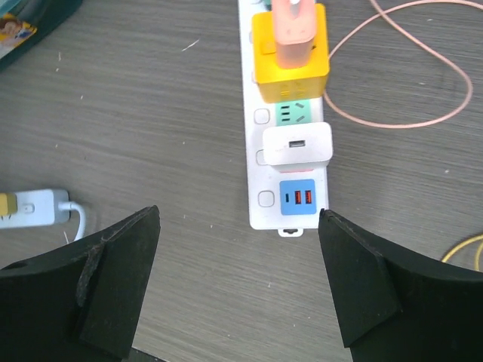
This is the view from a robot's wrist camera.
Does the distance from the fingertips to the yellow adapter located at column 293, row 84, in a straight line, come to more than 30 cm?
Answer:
nope
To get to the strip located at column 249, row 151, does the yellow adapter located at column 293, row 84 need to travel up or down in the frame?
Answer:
down
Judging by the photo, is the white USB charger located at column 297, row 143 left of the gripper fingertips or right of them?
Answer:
right
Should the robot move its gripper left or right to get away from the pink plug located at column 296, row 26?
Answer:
left
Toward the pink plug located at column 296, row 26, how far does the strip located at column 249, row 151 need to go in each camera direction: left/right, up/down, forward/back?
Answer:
right by 3 cm; up by 7 cm; back by 11 cm
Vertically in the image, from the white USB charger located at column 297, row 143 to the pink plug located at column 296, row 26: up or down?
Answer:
up
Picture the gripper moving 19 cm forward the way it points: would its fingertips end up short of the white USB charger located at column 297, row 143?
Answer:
nope
